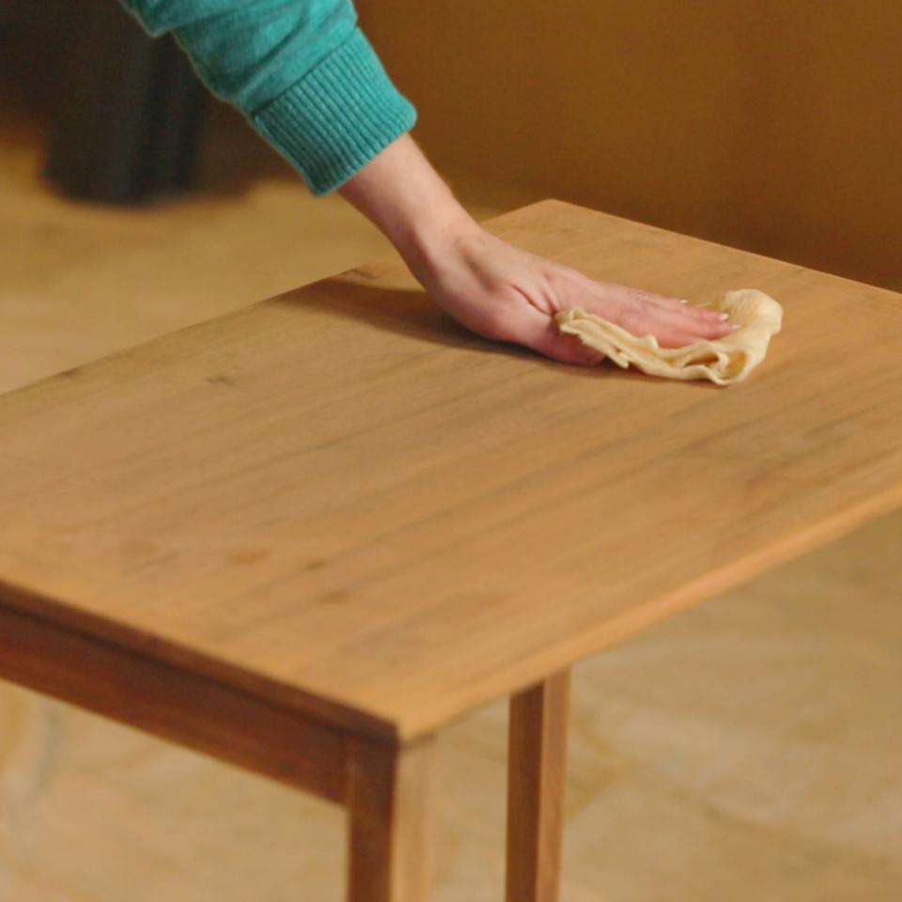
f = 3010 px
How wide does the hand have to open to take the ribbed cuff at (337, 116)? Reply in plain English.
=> Side to side, the width of the ribbed cuff at (337, 116) is about 0.08 m.
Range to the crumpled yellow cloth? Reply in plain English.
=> The distance between the lens and the crumpled yellow cloth is 1.69 m.
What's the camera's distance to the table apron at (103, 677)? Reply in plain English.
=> The table apron at (103, 677) is at a depth of 1.48 m.
